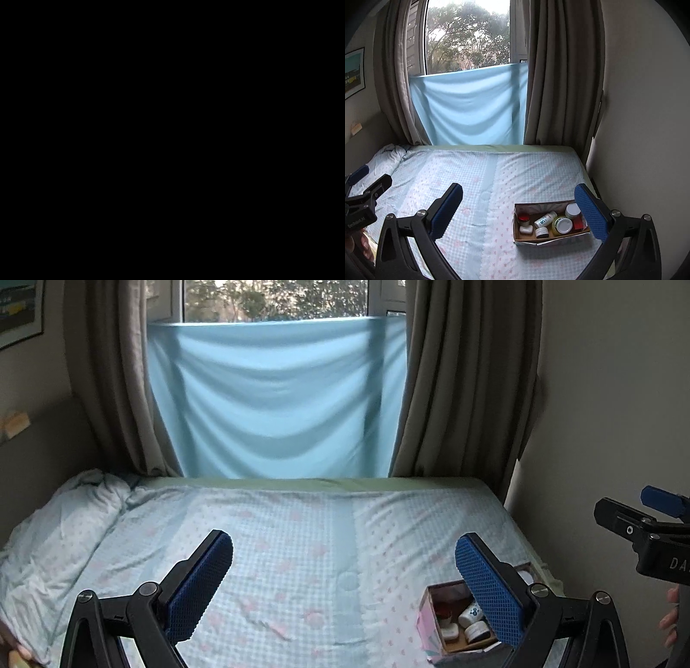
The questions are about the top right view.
<question>Camera-to-blue cloth at (470, 108) range?</question>
<answer>About 110.8 centimeters.</answer>
<question>Does the white-lidded jar at (572, 210) appear deeper in the image than the bed at (474, 183)?</question>
<answer>No.</answer>
<question>At what distance from the camera does the red-lidded jar at (523, 218) appear?</question>
<answer>About 51.7 centimeters.</answer>
<question>How far back from the lens is the spot at pixel (432, 111)?</question>
<answer>About 110.9 centimeters.</answer>
<question>What's the camera's distance to the white bottle at (546, 219)?</question>
<answer>About 51.0 centimeters.</answer>
<question>Using depth, how far is the blue cloth at (470, 108) from the white bottle at (546, 219)?</question>
<answer>About 105.6 centimeters.</answer>
<question>Which of the spot at pixel (597, 67) or the white lid at (562, 225) is the shorter distance from the camera?</question>
<answer>The white lid at (562, 225).</answer>
